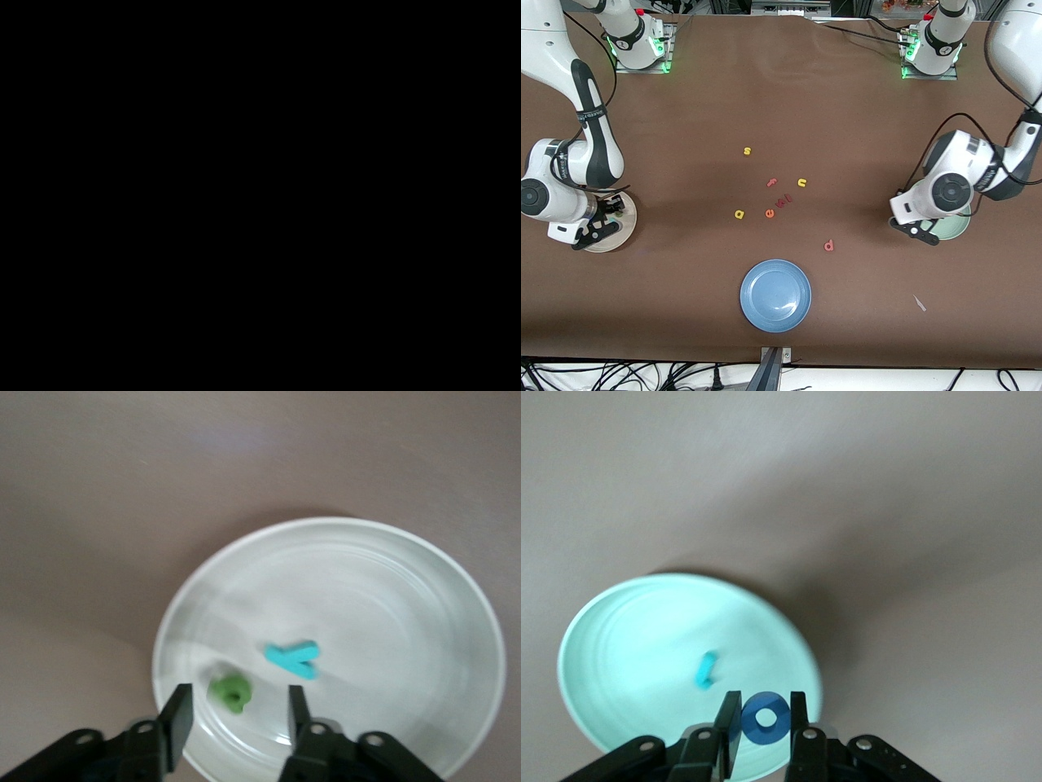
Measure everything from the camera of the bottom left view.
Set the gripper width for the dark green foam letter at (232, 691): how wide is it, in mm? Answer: Somewhere near 25 mm.
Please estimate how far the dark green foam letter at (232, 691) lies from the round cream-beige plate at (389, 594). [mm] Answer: Roughly 115 mm.
